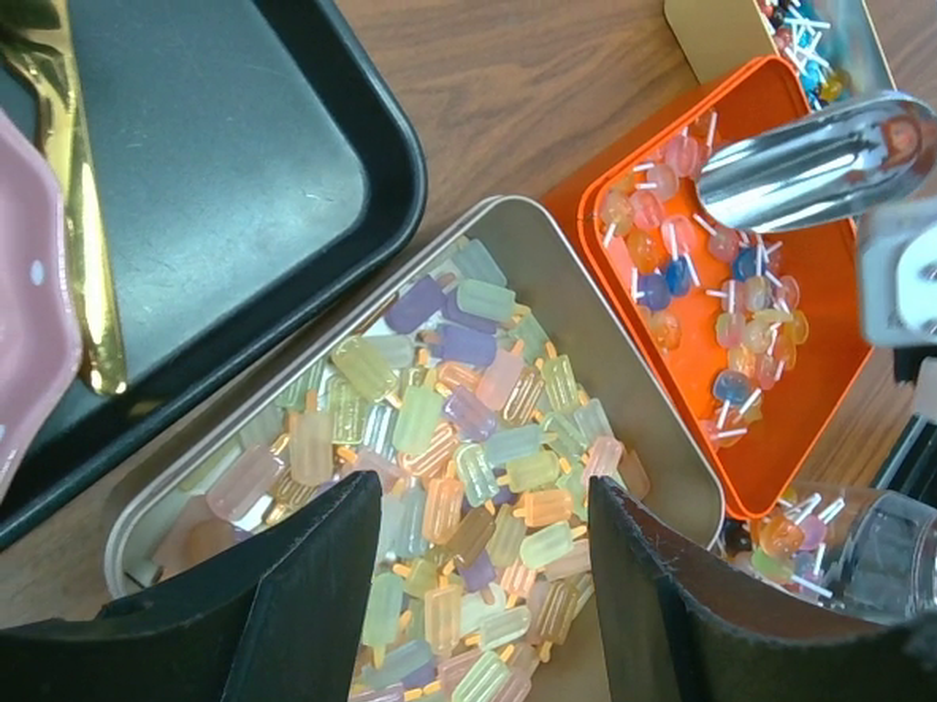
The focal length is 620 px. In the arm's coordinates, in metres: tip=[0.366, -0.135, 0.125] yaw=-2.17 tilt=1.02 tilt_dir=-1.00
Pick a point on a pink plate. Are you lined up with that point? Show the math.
Pink plate: at (40, 333)
Spot straight below the gripper: (344, 462)
Gap right in the picture ≈ -0.094 m
Gap up in the picture ≈ 0.041 m
Picture right, in the arm's axes = (cos(yaw), sin(yaw)) = (cos(-2.17), sin(-2.17)) = (-0.564, -0.826)
Picture up, in the arm's axes = (-sin(yaw), cos(yaw)) = (0.826, -0.564)
Move = gap right × picture right + gap up × picture up = -0.094 × (-0.564, -0.826) + 0.041 × (0.826, -0.564) = (0.087, 0.055) m
Target = tip + move = (0.366, -0.135) + (0.087, 0.055) = (0.453, -0.080) m
Length of the move = √(0.087² + 0.055²) = 0.103 m
Lined up (within 0.02 m)? 0.103 ≥ 0.02, so no
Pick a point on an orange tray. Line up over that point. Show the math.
Orange tray: at (758, 95)
Spot straight below the gripper: (344, 462)
Gap right in the picture ≈ 0.220 m
Gap up in the picture ≈ 0.197 m
Picture right, in the arm's axes = (cos(yaw), sin(yaw)) = (cos(-2.17), sin(-2.17)) = (-0.564, -0.826)
Picture up, in the arm's axes = (-sin(yaw), cos(yaw)) = (0.826, -0.564)
Move = gap right × picture right + gap up × picture up = 0.220 × (-0.564, -0.826) + 0.197 × (0.826, -0.564) = (0.039, -0.293) m
Target = tip + move = (0.366, -0.135) + (0.039, -0.293) = (0.405, -0.428) m
Length of the move = √(0.039² + (-0.293)²) = 0.296 m
Already lined up (within 0.02 m)? 0.296 ≥ 0.02, so no
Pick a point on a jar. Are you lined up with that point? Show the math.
Jar: at (875, 555)
Spot straight below the gripper: (344, 462)
Gap right in the picture ≈ 0.250 m
Gap up in the picture ≈ -0.052 m
Picture right, in the arm's axes = (cos(yaw), sin(yaw)) = (cos(-2.17), sin(-2.17)) = (-0.564, -0.826)
Picture up, in the arm's axes = (-sin(yaw), cos(yaw)) = (0.826, -0.564)
Move = gap right × picture right + gap up × picture up = 0.250 × (-0.564, -0.826) + (-0.052) × (0.826, -0.564) = (-0.184, -0.177) m
Target = tip + move = (0.366, -0.135) + (-0.184, -0.177) = (0.182, -0.312) m
Length of the move = √((-0.184)² + (-0.177)²) = 0.255 m
Lined up (within 0.02 m)? 0.255 ≥ 0.02, so no
